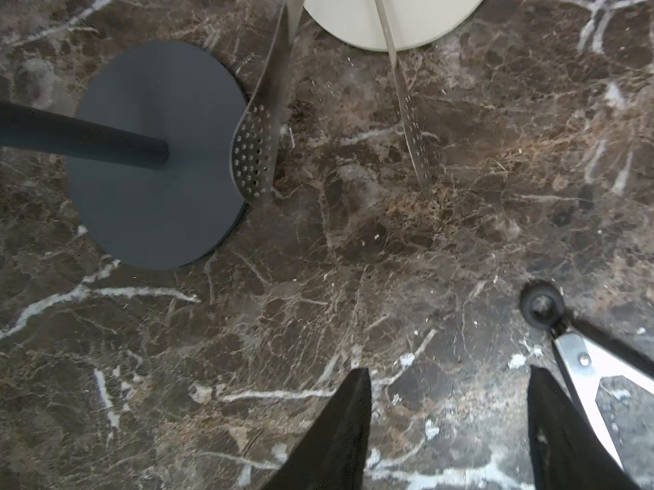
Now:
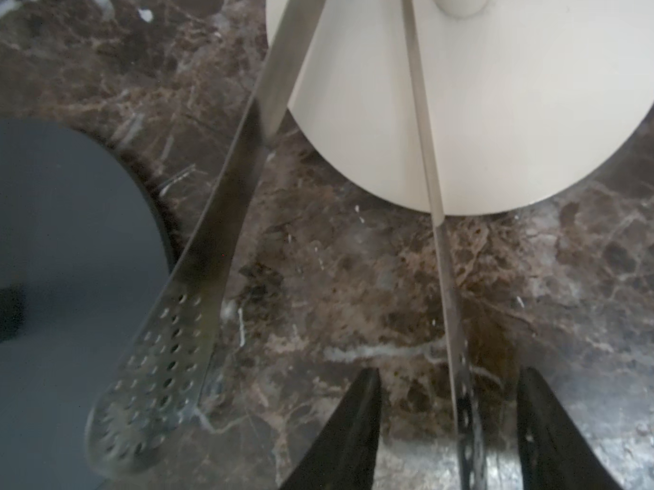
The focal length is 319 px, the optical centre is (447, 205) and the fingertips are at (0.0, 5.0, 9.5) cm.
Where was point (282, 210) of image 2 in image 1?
[307, 68]
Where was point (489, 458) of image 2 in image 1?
[435, 177]
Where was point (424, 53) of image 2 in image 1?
out of view
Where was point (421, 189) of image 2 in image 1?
[382, 39]
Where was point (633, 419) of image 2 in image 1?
[509, 142]
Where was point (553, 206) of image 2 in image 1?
[455, 37]
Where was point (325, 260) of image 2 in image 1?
[334, 91]
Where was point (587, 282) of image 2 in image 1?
[478, 74]
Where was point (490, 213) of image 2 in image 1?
[421, 45]
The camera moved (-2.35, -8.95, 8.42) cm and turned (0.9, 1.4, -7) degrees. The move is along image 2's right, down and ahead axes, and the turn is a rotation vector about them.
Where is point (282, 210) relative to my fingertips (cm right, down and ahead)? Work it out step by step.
In image 1: (307, 68)
Lens distortion: small
Without the rotation = (307, 68) rotated by (-0.9, -1.4, 7) degrees = (316, 56)
Parallax in y = 56 − 210 = -154 px
Pixels from centre = 56 − 205 = -149 px
Depth = (focal length × move down − pixels from centre × move ahead) / parallax = (319 × (-8.95) − (-149) × 8.42) / (-154) = (-2855.05 − (-1254.58)) / (-154) = -1600.47 / (-154) = 10.4 cm
Right of the camera = (x − centre x) × depth / focal length = (282 − 447) × 10.4 / 319 = -5.4 cm
Down from the camera = (y − centre y) × depth / focal length = (210 − 205) × 10.4 / 319 = 0.2 cm
Offset = (right, down, depth) − fingertips = (-5.4, 0.2, 10.4) − (0.0, 5.0, 9.5) = (-5.4, -4.8, 0.9) cm
Between the fingers? no
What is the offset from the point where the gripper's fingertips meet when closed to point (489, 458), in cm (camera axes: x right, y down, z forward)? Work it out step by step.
In image 1: (435, 177)
Lens distortion: small
Without the rotation = (435, 177) rotated by (-0.9, -1.4, 7) degrees = (430, 180)
Parallax in y = 180 − 458 = -278 px
Pixels from centre = 180 − 205 = -25 px
Depth = (focal length × move down − pixels from centre × move ahead) / parallax = (319 × (-8.95) − (-25) × 8.42) / (-278) = (-2855.05 − (-210.5)) / (-278) = -2644.55 / (-278) = 9.5 cm
Right of the camera ≈ 1.3 cm
Down from the camera ≈ 7.1 cm
Offset = (right, down, depth) − fingertips = (1.3, 7.1, 9.5) − (0.0, 5.0, 9.5) = (1.3, 2.1, 0.0) cm
Between the fingers? no
